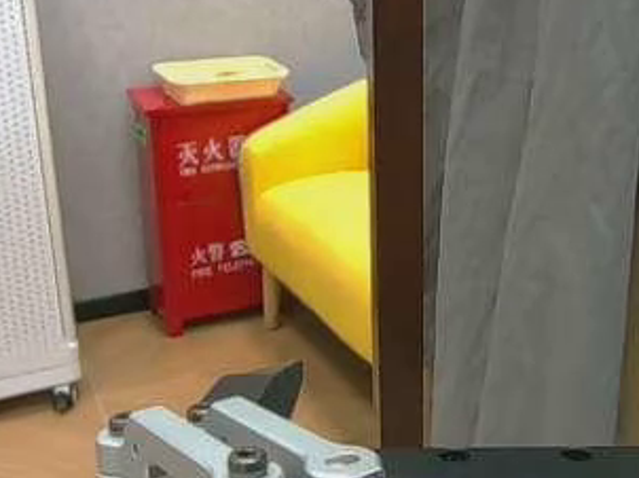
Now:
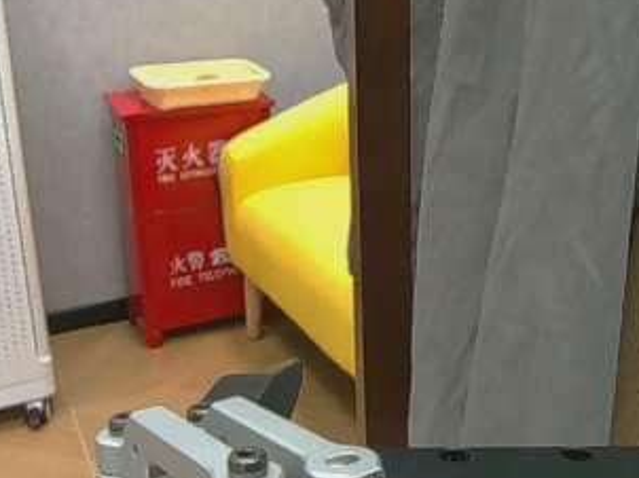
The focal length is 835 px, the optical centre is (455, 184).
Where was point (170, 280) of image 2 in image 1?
[191, 270]
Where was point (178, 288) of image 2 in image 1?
[199, 279]
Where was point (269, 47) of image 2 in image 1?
[288, 45]
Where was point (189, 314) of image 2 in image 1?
[209, 304]
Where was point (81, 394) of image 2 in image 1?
[105, 380]
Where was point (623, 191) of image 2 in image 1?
[625, 158]
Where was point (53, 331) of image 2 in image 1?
[79, 318]
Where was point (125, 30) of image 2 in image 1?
[149, 28]
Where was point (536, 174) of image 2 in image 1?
[548, 144]
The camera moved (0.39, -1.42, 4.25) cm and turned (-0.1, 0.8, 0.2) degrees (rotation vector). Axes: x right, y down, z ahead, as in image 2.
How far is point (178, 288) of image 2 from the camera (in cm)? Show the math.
Same point in image 1: (199, 279)
Lens distortion: small
With the camera's turn undone = (199, 279) rotated by (0.1, -0.8, -0.2) degrees = (187, 279)
Shift in x = 187 − 178 = 9 px, too small to triangulate
Depth ≈ 187.3 cm
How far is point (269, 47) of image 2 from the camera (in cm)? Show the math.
Same point in image 1: (288, 45)
Lens distortion: small
With the camera's turn undone = (288, 45) rotated by (0.1, -0.8, -0.2) degrees = (275, 44)
Shift in x = 275 − 269 = 6 px, too small to triangulate
Depth ≈ 210.2 cm
